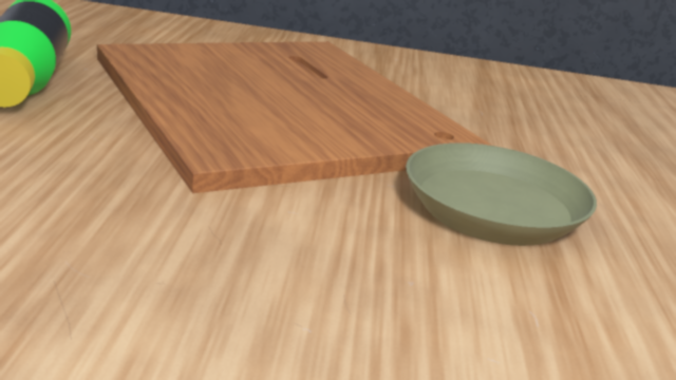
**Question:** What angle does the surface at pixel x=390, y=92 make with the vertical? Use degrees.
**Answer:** approximately 90°

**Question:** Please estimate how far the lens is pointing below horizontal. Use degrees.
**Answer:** approximately 26°

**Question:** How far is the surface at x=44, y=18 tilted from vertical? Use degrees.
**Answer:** approximately 56°

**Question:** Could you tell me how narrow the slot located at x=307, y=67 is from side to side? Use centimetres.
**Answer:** approximately 1 cm

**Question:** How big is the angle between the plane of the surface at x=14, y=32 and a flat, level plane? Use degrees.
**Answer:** approximately 21°

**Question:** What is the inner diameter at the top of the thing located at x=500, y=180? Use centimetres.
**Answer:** approximately 9 cm

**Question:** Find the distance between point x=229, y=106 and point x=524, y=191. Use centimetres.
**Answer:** approximately 18 cm

